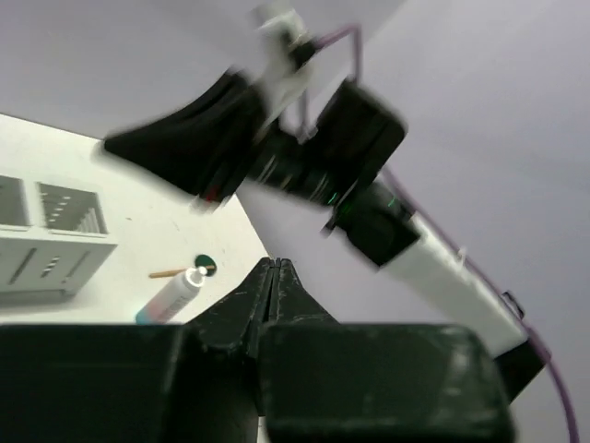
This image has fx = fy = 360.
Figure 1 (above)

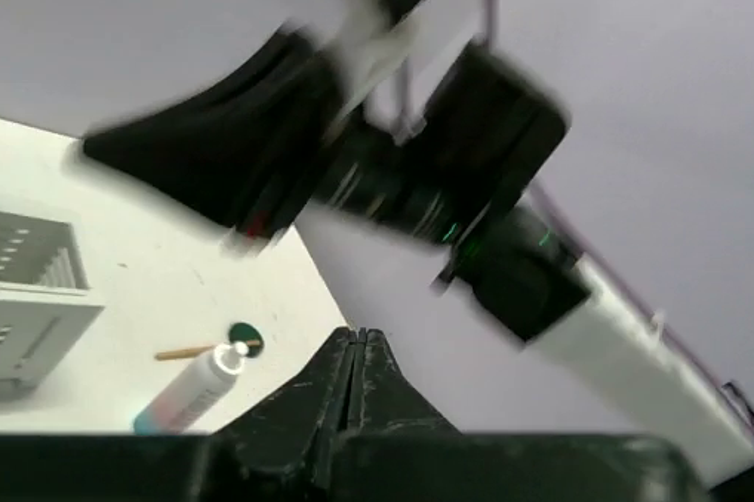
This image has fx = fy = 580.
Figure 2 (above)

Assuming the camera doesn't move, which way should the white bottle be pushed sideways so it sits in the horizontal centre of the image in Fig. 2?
right
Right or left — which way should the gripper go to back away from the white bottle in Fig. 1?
right
